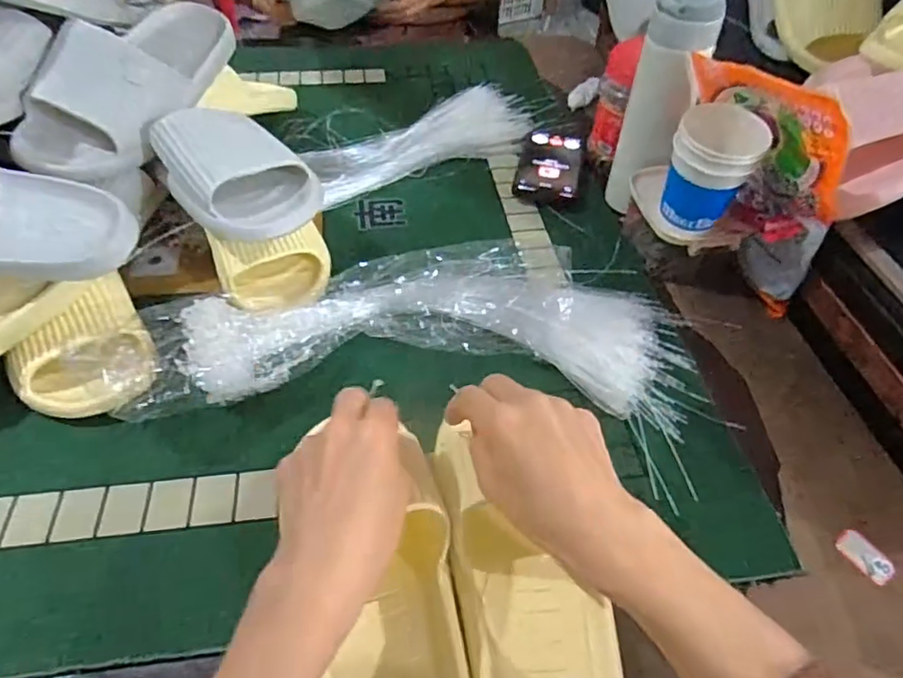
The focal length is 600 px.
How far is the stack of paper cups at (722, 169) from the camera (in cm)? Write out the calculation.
Opposite edges: (748, 109), (668, 224)
Actual size ≈ 12.2 cm
Size in pixels = √((748 - 668)² + (224 - 109)²) = 140 px
Distance = focal length × actual size / size in pixels = 600 × 12.2 / 140 = 52.3 cm
